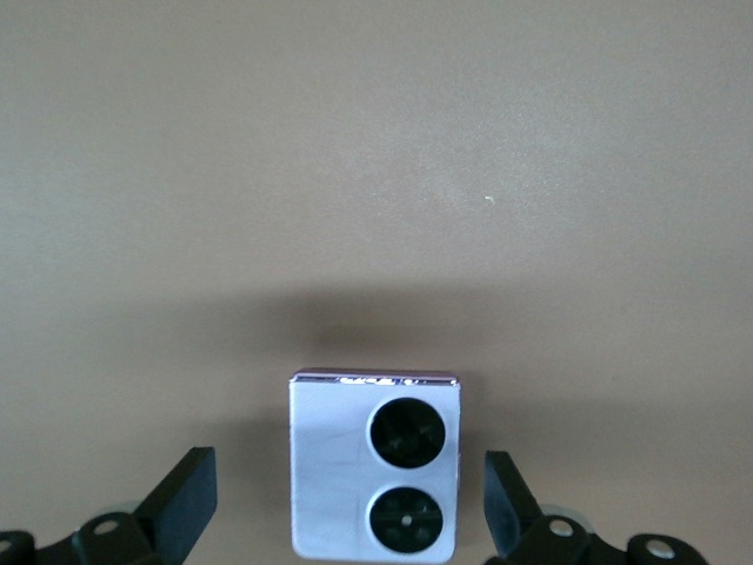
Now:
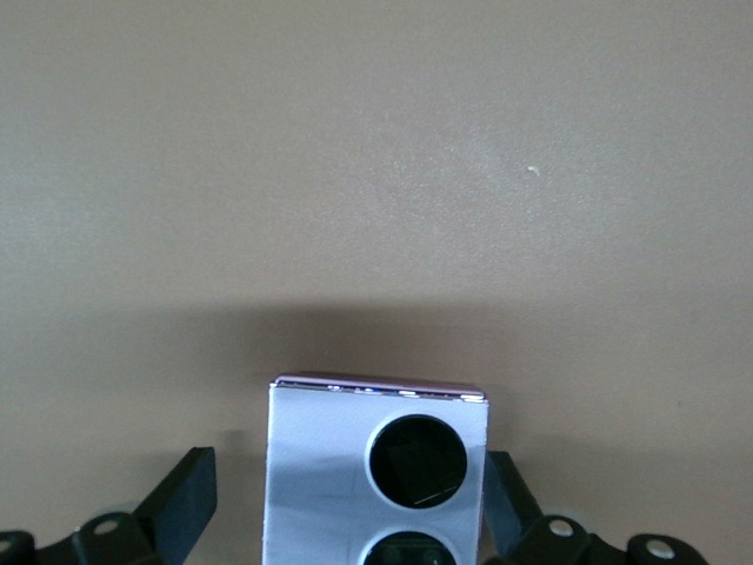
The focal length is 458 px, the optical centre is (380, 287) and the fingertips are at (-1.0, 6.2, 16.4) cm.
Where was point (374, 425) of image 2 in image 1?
[372, 407]
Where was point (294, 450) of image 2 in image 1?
[311, 429]
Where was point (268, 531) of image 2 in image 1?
[295, 491]
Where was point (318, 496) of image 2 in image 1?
[332, 462]
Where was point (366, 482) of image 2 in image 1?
[368, 450]
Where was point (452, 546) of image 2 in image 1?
[437, 497]
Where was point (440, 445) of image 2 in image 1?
[424, 418]
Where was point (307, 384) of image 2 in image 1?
[319, 378]
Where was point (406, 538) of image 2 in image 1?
[401, 492]
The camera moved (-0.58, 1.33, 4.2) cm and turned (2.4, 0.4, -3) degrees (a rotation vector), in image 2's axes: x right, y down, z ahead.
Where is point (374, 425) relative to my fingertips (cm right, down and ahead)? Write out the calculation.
Match in image 1: (372, 407)
Lens distortion: small
With the camera's turn undone = (372, 407) rotated by (-2.4, -0.4, 3) degrees = (362, 427)
Disparity in x = 362 − 374 = -12 px
Pixels from centre = 362 − 380 = -18 px
Depth = (focal length × move right − pixels from centre × move ahead) ÷ disparity = (458 × (-0.58) − (-18) × 4.2) ÷ (-12) = (-265.64 − (-75.6)) ÷ (-12) = -190.04 ÷ (-12) = 15.8 cm
Right of the camera = (x − centre x) × depth ÷ focal length = (374 − 380) × 15.8 ÷ 458 = -0.2 cm
Down from the camera = (y − centre y) × depth ÷ focal length = (425 − 287) × 15.8 ÷ 458 = 4.8 cm
Offset = (right, down, depth) − fingertips = (-0.2, 4.8, 15.8) − (-1.0, 6.2, 16.4) = (0.8, -1.4, -0.6) cm
If I closed now, would that point be between the fingertips? maybe
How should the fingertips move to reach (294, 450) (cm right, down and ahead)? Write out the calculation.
Match in image 1: (311, 429)
Lens distortion: small
With the camera's turn undone = (311, 429) rotated by (-2.4, -0.4, 3) degrees = (299, 447)
Disparity in x = 299 − 294 = 5 px, too small to triangulate
Depth ≈ 15.1 cm
Right of the camera = (x − centre x) × depth ÷ focal length = (294 − 380) × 15.1 ÷ 458 = -2.8 cm
Down from the camera = (y − centre y) × depth ÷ focal length = (450 − 287) × 15.1 ÷ 458 = 5.4 cm
Offset = (right, down, depth) − fingertips = (-2.8, 5.4, 15.1) − (-1.0, 6.2, 16.4) = (-1.8, -0.8, -1.3) cm
If I closed now, would that point be between the fingertips? yes
